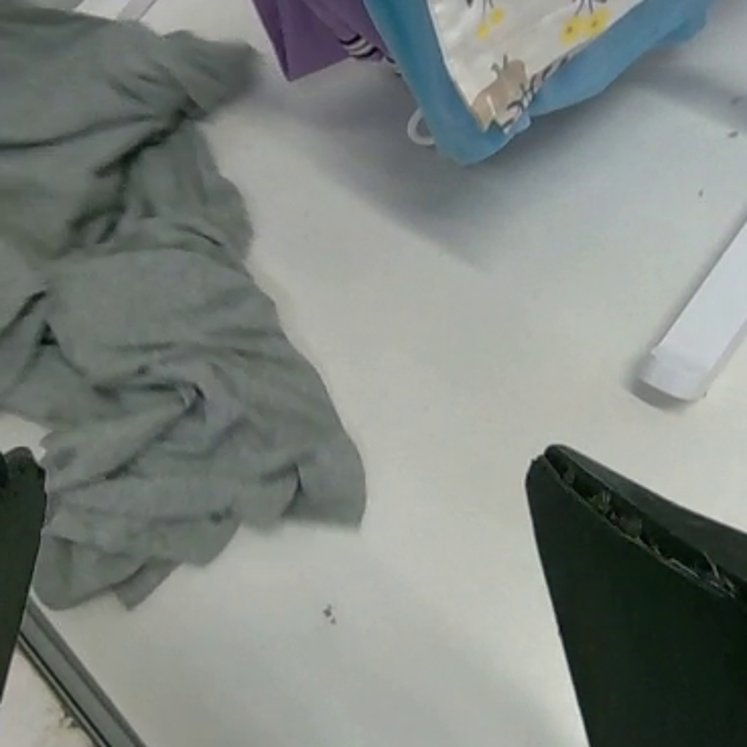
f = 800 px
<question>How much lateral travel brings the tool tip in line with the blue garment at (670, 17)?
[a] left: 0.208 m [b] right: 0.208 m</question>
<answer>[b] right: 0.208 m</answer>
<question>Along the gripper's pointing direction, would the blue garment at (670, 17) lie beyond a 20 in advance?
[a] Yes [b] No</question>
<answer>[b] No</answer>
